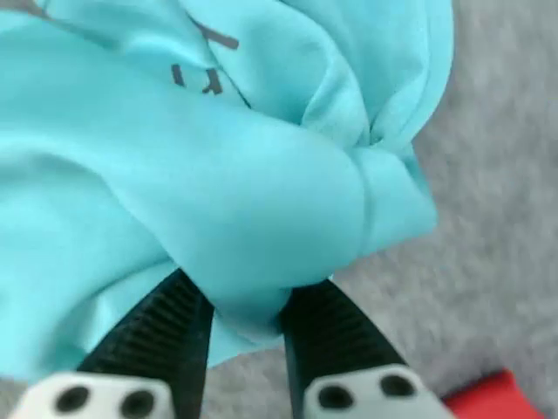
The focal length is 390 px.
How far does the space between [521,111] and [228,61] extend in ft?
0.34

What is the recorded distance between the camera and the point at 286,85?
4.93 inches

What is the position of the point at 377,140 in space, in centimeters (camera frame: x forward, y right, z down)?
(12.8, 3.3, -2.1)

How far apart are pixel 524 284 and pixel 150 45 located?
6.89 inches

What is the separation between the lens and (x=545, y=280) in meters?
0.17

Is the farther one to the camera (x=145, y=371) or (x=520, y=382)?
(x=520, y=382)

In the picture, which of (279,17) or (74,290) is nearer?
(279,17)

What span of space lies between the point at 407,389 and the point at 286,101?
8.8cm

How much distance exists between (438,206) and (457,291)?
43 mm

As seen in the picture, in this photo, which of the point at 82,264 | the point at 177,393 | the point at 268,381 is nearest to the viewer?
the point at 177,393

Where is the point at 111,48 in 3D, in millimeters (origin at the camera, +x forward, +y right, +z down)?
(124, -51, -49)

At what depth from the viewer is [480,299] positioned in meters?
0.17

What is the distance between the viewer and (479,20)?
0.13m

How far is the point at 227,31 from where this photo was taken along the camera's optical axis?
0.392 ft

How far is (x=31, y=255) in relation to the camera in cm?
14.0

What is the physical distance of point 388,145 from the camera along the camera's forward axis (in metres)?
0.13

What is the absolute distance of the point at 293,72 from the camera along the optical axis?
12.3cm

